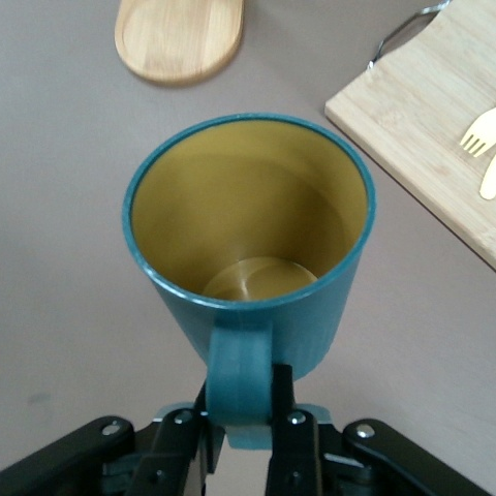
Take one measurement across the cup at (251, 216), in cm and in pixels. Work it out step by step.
Actual span ≈ 10.4 cm
Opposite edges: (207, 122), (320, 360)
Span in pixels = √((320 - 207)² + (360 - 122)²) = 263 px
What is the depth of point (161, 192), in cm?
14.9
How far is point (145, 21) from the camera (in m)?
0.428
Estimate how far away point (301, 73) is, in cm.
40.4
